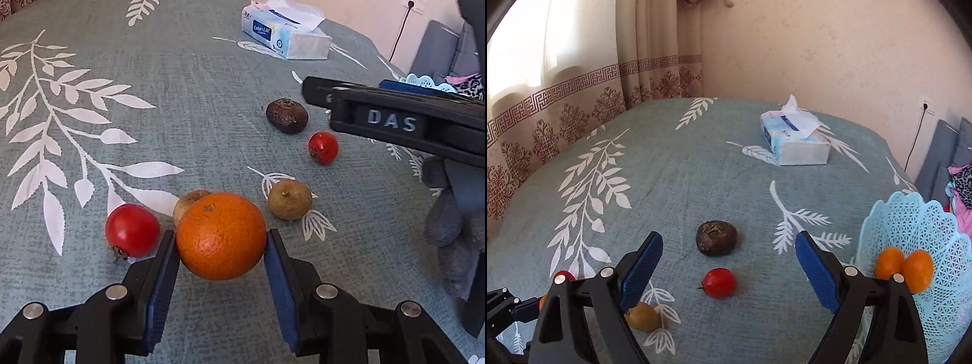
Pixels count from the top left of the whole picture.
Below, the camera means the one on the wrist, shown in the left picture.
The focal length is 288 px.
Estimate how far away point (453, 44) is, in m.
1.137
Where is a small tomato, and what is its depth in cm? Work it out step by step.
Location: (323, 148)
Opposite edges: (318, 131), (329, 164)
Apparent size = sqrt((329 - 318)**2 + (164 - 131)**2) = 35 px
Actual size ~ 2.9 cm
Distance = focal length * actual size / apparent size = 288 * 2.9 / 35 = 23.9 cm
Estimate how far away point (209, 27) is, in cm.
42.9
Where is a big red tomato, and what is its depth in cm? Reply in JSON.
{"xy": [132, 231], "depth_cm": 13.5}
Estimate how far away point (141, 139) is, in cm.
21.7
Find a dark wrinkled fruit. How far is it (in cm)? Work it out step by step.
Location: (287, 116)
Opposite edges: (271, 102), (304, 128)
Apparent size = sqrt((304 - 271)**2 + (128 - 102)**2) = 42 px
Actual size ~ 3.9 cm
Distance = focal length * actual size / apparent size = 288 * 3.9 / 42 = 26.7 cm
